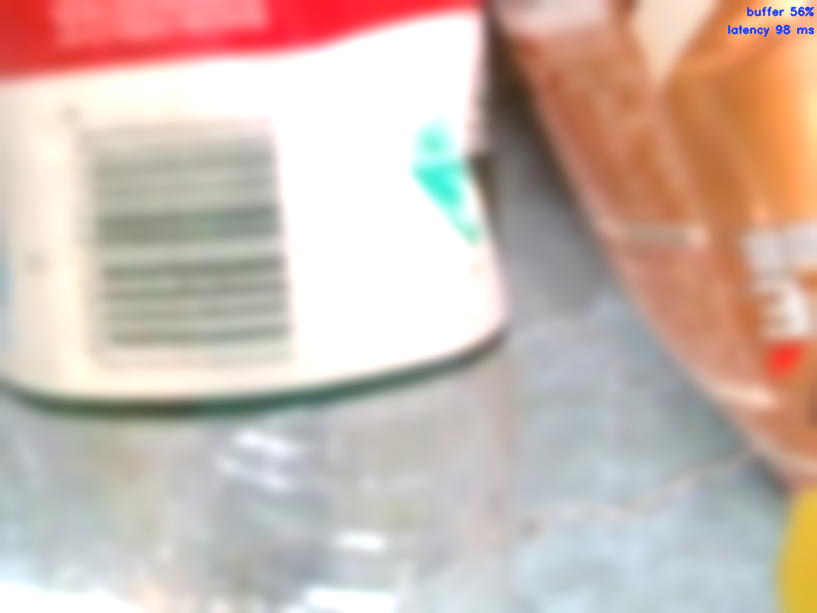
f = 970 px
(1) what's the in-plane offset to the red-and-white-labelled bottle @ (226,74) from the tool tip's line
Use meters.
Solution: left 0.008 / up 0.038
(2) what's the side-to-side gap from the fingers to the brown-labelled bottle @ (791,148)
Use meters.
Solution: right 0.059
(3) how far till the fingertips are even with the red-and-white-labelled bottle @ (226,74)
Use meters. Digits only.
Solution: 0.024
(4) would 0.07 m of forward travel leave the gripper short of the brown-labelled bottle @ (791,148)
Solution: No.
